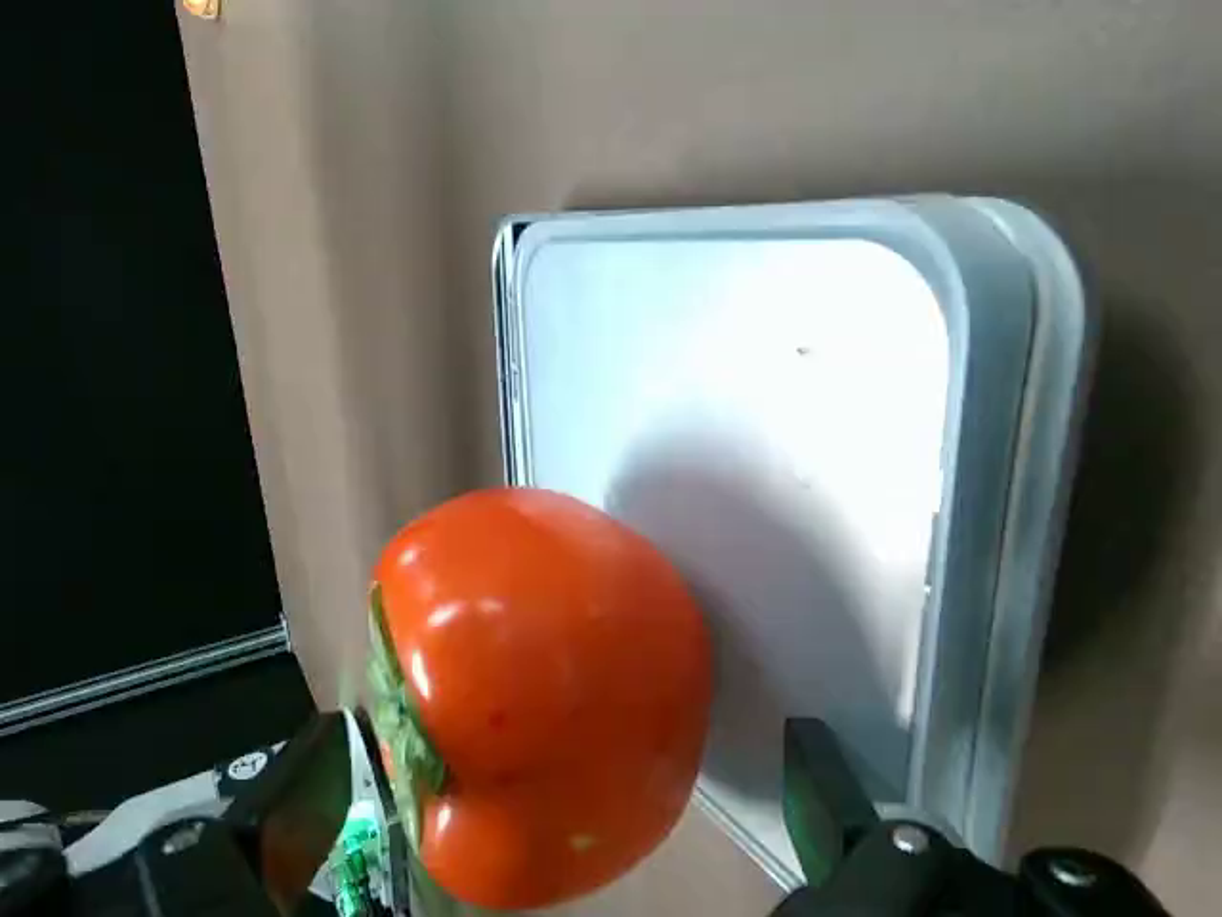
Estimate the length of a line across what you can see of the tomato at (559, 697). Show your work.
Actual size ≈ 7.0 cm
Endpoints: (377, 702), (711, 693)
Size in pixels = √((711 - 377)² + (702 - 693)²) = 334 px
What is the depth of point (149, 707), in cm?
137.5
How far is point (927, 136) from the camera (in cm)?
14.2
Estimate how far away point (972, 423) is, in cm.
11.1
